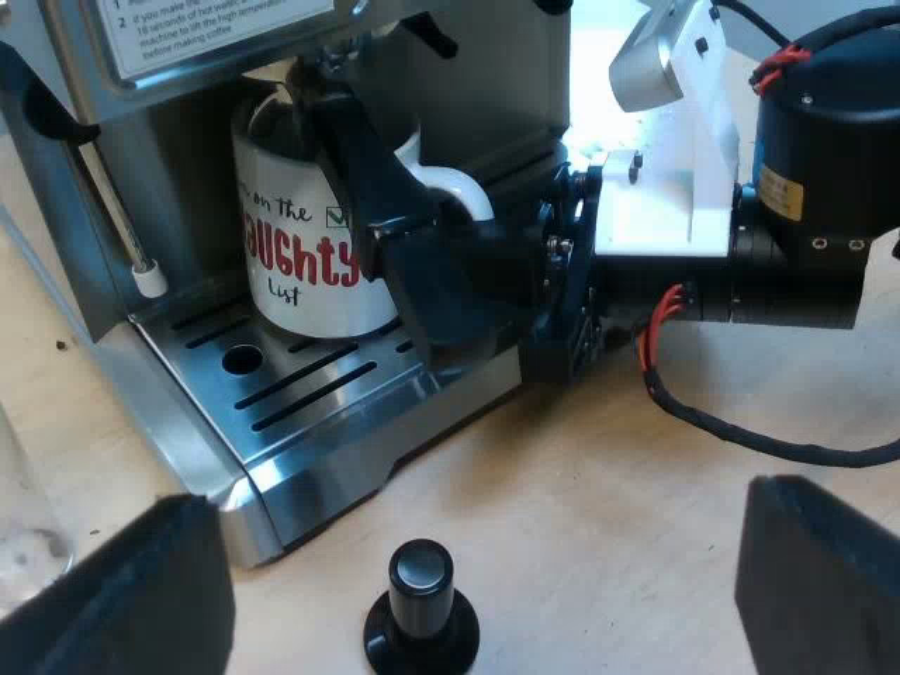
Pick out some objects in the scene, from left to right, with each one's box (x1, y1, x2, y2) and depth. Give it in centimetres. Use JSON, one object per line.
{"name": "clear glass cup", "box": [0, 405, 73, 619], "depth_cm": 36.4}
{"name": "silver espresso machine", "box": [0, 0, 571, 567], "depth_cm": 23.5}
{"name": "white mug", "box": [232, 104, 494, 339], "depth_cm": 37.2}
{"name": "black coffee tamper", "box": [364, 540, 480, 675], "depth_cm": 33.3}

